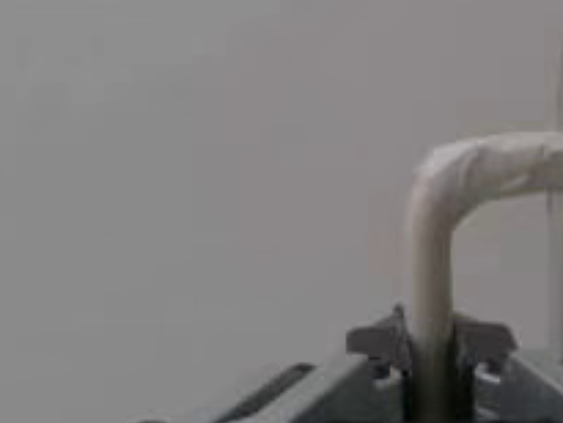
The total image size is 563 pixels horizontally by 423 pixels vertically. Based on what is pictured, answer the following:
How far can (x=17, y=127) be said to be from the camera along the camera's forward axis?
57.7 centimetres

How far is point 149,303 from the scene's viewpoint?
54.5 centimetres

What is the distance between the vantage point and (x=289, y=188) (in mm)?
534

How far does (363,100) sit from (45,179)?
200mm

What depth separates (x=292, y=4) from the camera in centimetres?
54.0

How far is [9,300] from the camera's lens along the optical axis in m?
0.568

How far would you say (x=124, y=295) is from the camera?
0.548 meters

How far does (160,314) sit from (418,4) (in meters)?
0.237

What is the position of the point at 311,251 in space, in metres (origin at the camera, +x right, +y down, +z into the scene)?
(0.019, 0.022, 0.530)

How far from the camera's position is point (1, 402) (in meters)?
0.564

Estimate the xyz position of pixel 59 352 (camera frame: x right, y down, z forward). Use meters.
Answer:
(-0.129, 0.081, 0.556)

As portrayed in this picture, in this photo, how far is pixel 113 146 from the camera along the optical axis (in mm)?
557

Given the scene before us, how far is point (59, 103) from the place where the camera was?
57.3 centimetres

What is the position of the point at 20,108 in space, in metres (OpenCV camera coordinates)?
(-0.161, -0.065, 0.579)

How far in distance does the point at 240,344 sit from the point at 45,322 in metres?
0.118
